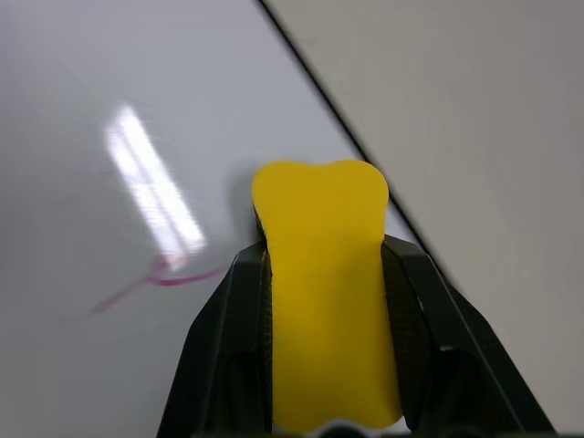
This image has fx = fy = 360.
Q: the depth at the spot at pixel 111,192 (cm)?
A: 10.0 cm.
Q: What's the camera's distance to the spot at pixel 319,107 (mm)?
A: 116 mm.
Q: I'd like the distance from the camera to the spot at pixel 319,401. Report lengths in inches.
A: 3.0 in.
